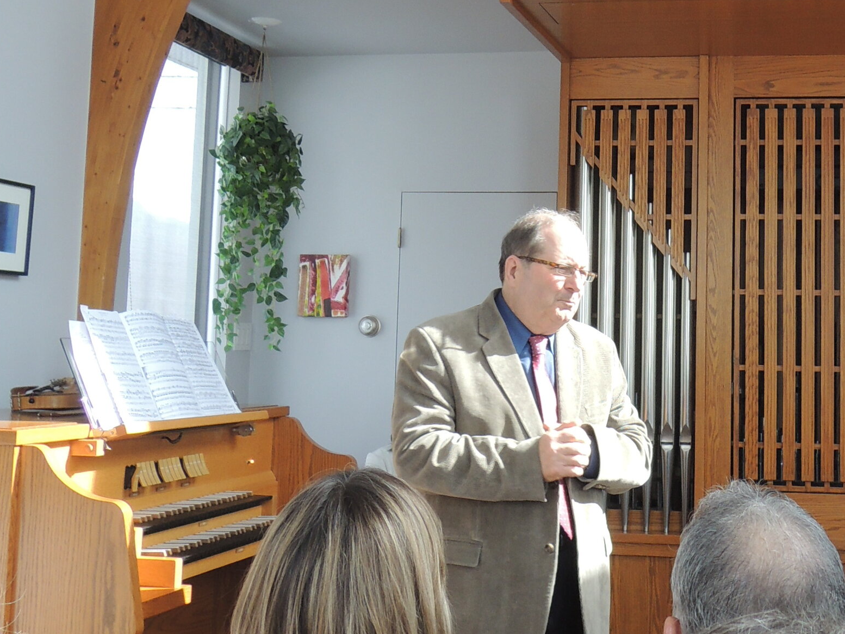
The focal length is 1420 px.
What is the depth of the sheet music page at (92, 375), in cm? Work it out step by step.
Endpoints: (69, 322), (110, 431)
Real size ~ 28.1 cm
Size in the image = sqrt((110 - 69)**2 + (431 - 322)**2) = 116 px
Distance from the camera = focal length * real size / size in the image = 1420 * 28.1 / 116 = 344.0 cm
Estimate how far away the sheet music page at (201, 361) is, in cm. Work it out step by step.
Endpoints: (169, 317), (220, 413)
Real size ~ 30.6 cm
Size in the image = sqrt((220 - 169)**2 + (413 - 317)**2) = 109 px
Distance from the camera = focal length * real size / size in the image = 1420 * 30.6 / 109 = 398.6 cm
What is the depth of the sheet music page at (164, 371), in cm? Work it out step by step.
Endpoints: (146, 311), (175, 419)
Real size ~ 29.5 cm
Size in the image = sqrt((175 - 146)**2 + (419 - 311)**2) = 112 px
Distance from the camera = focal length * real size / size in the image = 1420 * 29.5 / 112 = 374.0 cm
